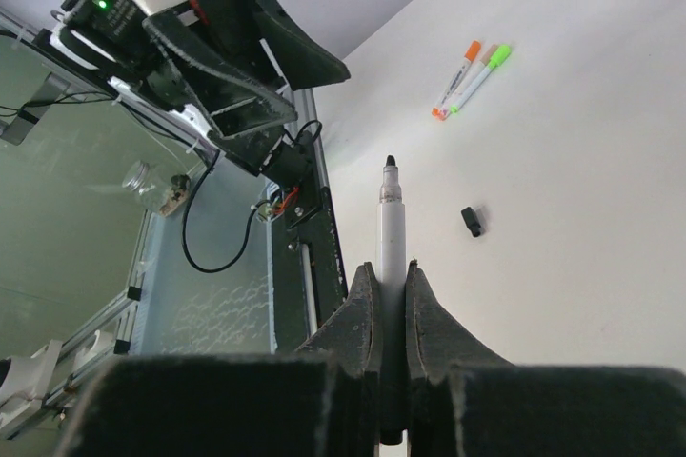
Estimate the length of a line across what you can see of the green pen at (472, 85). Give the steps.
Physical size ≈ 10.7 cm
Edges: (450, 110), (508, 46)
Size in the image = sqrt((508 - 450)^2 + (110 - 46)^2) = 86 px
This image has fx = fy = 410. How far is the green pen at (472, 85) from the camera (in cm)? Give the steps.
Depth = focal length * physical size / size in the image = 410 * 10.7 / 86 = 51.0 cm
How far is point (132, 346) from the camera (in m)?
0.761
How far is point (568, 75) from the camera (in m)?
0.453
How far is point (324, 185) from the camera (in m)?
0.631
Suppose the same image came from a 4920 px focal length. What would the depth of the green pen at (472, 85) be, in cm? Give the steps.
Depth = focal length * physical size / size in the image = 4920 * 10.7 / 86 = 612.1 cm
